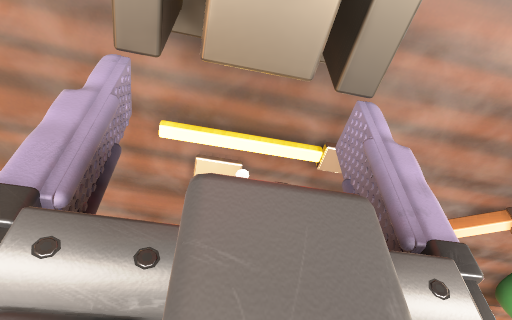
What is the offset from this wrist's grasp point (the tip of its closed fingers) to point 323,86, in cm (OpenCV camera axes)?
(5.4, -2.9, 9.9)

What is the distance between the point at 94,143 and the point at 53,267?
49mm

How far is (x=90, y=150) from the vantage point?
10.0 centimetres

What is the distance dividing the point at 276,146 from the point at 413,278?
20.8 centimetres

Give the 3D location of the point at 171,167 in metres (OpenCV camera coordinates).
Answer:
(-0.073, 0.006, 0.306)

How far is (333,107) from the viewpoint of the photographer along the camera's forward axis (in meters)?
0.267

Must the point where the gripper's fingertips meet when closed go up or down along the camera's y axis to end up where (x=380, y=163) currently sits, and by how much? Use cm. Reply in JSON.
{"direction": "down", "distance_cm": 2.5}

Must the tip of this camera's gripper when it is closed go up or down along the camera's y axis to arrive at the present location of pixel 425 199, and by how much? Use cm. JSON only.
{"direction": "down", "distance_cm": 3.6}

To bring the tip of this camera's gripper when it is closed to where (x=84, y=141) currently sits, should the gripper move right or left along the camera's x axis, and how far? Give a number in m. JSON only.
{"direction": "left", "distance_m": 0.043}

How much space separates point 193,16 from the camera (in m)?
0.199

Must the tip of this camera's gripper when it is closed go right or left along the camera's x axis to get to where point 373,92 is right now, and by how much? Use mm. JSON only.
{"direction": "right", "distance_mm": 55}

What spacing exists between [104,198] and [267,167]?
156mm

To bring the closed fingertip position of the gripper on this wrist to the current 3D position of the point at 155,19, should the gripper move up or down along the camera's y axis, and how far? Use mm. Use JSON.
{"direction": "up", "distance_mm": 28}

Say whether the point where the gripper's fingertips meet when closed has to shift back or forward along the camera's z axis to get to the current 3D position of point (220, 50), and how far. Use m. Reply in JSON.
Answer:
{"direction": "back", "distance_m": 0.040}

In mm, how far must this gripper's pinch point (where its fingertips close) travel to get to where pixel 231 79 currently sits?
101

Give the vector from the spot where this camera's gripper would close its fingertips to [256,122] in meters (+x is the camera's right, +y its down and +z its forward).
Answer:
(0.006, -0.006, 0.119)

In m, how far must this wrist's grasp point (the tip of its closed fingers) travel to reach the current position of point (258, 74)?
0.099

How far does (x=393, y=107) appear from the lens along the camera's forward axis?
0.877 ft

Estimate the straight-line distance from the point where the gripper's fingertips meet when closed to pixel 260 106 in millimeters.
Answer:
111

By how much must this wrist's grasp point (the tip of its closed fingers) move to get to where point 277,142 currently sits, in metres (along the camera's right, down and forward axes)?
(0.023, 0.009, 0.125)
